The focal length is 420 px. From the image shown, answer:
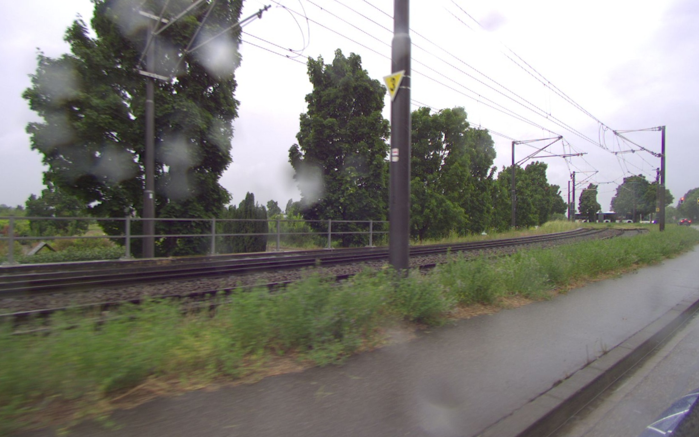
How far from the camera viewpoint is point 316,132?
20.3 meters

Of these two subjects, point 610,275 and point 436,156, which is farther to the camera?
point 436,156

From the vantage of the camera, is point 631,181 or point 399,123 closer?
point 399,123

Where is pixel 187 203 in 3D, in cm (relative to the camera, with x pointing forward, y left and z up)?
(1361, 536, 48)

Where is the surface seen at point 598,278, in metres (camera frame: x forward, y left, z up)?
(9.48, -5.33, -1.23)

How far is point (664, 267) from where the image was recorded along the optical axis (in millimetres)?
12038

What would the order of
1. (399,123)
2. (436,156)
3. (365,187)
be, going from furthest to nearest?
(436,156), (365,187), (399,123)

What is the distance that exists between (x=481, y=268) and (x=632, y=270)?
705 centimetres

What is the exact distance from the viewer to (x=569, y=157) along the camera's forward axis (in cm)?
3476

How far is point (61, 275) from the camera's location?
8.96m

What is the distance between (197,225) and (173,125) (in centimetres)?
325

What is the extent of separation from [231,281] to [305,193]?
13.2 metres

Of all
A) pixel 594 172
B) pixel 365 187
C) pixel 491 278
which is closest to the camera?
pixel 491 278

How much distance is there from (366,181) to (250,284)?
43.4 feet

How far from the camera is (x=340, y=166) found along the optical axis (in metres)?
21.0

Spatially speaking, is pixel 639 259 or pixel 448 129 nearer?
pixel 639 259

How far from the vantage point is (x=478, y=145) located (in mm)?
36880

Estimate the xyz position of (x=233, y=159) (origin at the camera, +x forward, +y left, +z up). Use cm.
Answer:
(1542, 432, 211)

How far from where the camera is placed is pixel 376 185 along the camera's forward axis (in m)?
21.1

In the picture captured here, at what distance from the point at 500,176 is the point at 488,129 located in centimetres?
943

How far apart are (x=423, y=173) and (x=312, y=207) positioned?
31.3 feet

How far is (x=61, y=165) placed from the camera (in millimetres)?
12487

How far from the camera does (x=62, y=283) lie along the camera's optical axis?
693 centimetres
